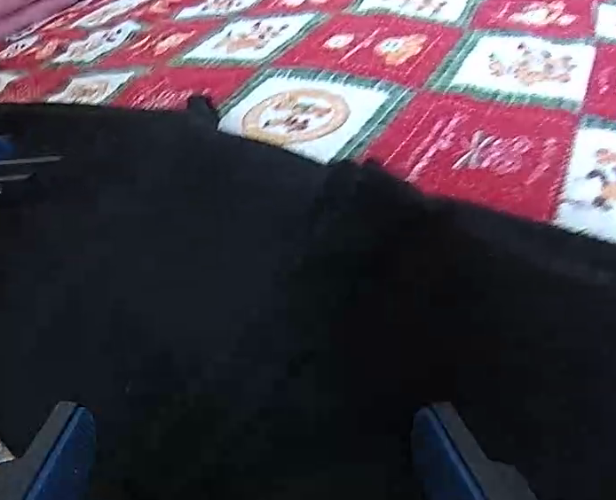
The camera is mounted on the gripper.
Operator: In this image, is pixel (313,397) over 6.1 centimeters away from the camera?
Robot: Yes
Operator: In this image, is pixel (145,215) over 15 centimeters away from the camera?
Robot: Yes
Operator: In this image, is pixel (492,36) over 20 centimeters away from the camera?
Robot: Yes
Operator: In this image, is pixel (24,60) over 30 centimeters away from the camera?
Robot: Yes
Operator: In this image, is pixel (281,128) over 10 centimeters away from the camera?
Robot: Yes
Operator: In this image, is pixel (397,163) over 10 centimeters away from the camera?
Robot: Yes
